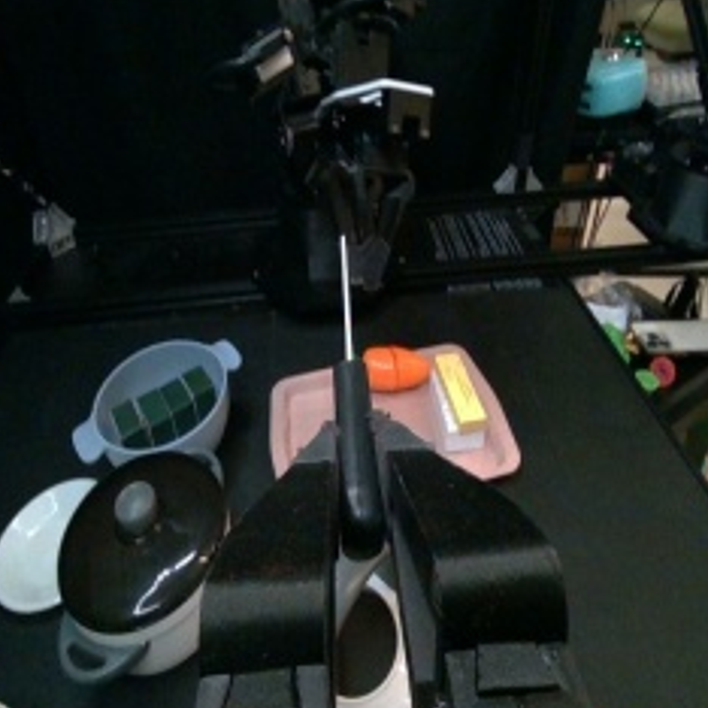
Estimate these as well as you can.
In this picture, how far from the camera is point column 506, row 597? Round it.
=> ~7 centimeters
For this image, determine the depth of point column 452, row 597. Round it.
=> ~7 centimeters
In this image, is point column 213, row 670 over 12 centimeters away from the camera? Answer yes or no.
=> no
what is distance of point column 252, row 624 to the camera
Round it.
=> ~7 centimeters
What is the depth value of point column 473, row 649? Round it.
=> ~7 centimeters
